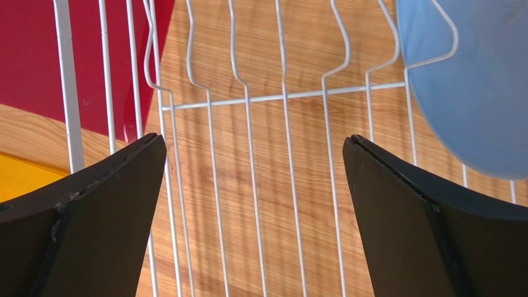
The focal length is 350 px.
(1) Which way must you shift to be aligned with the light blue plate near (515, 68): left or right?
Solution: right
(2) Is the gripper going to be short of the light blue plate near (515, 68) even after moving 0.09 m in the direction it points? Yes or no?
Solution: no
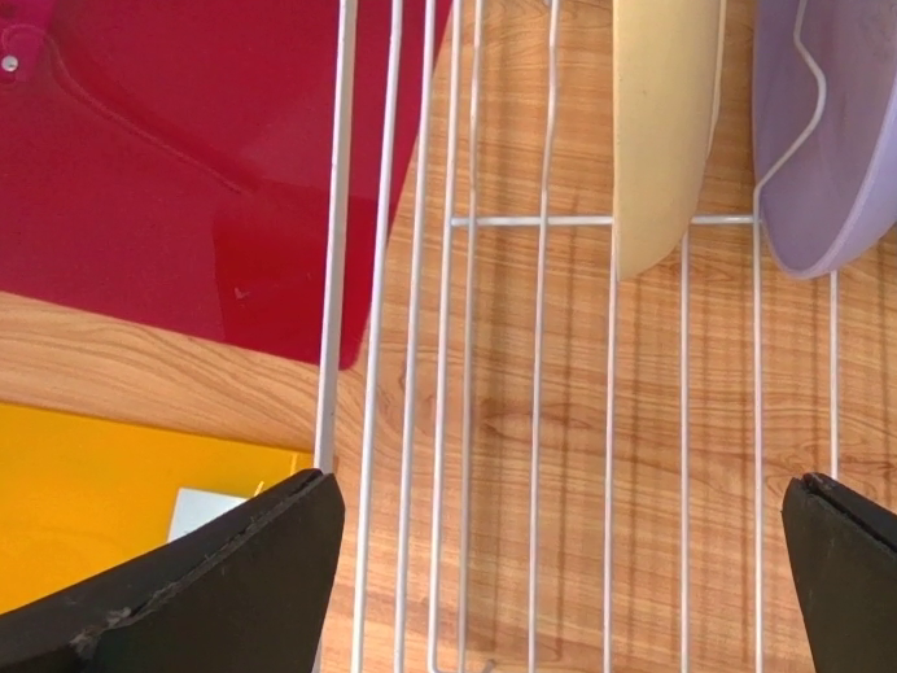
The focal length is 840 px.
(3) Which way must you shift to be aligned with the cream plate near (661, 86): left or right?
Solution: right
(4) Is the gripper going to be short of the cream plate even after moving 0.2 m in the direction it points? Yes or no?
Solution: no
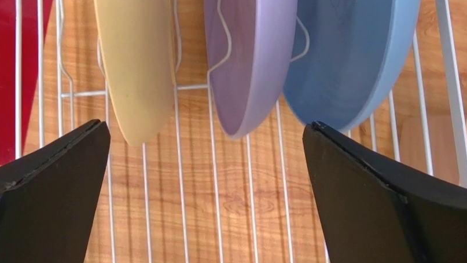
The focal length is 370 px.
(5) Which way must you shift to be aligned with the cream plate near (130, 7): left or right?
Solution: left
(6) Is the gripper going to be short of the rack near (447, 33) even after moving 0.22 m in the direction it points? Yes or no?
Solution: no
